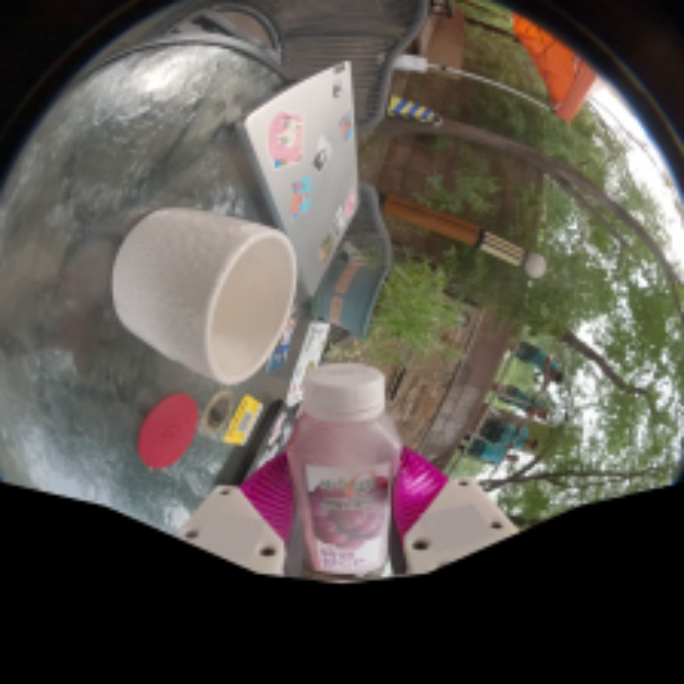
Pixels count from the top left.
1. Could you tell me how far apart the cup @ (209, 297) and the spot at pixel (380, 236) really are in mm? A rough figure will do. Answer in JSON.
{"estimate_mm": 897}
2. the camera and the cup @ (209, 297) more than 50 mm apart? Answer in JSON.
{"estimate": true}
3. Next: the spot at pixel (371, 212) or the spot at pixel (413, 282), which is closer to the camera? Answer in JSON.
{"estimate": "spot at pixel (413, 282)"}
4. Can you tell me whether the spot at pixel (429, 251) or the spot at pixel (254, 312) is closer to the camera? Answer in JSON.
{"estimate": "spot at pixel (254, 312)"}
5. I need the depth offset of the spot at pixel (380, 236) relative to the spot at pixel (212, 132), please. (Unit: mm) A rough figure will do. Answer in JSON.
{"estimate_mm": 773}
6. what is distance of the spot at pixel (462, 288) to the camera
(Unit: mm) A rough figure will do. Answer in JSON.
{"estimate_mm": 2552}
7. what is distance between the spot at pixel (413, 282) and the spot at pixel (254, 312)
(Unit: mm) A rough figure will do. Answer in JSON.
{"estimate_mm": 345}
